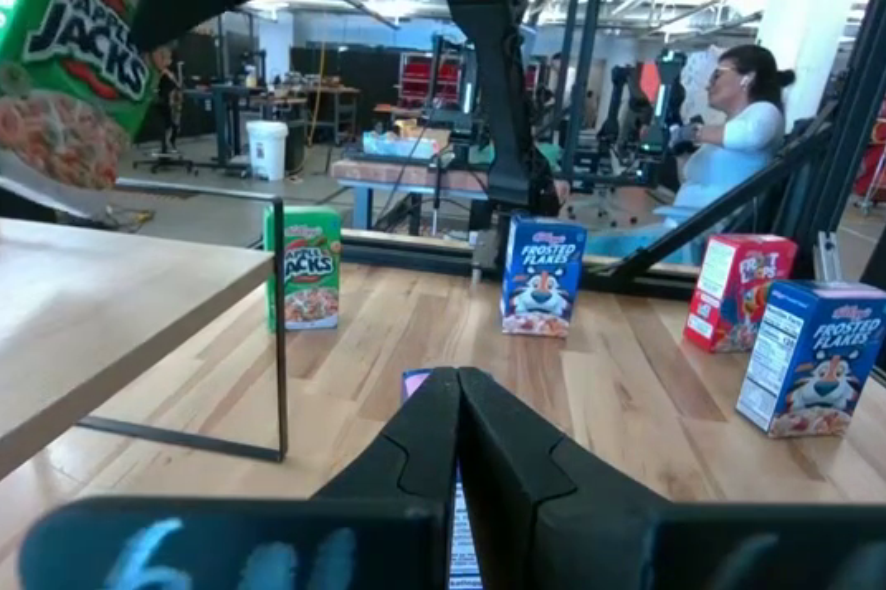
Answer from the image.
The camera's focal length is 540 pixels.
**To slide the blue cereal box seen at x=827, y=319 toward the centre of the photo, which side of it should I push, right or left?**
right

**To tow the green box seen at x=22, y=96 toward the nearer side edge of the picture, do you pull it right?**
no

**If the blue cereal box seen at x=827, y=319 swapped spots with whatever lies at the centre of the frame, would the centre item head right or left?**
right

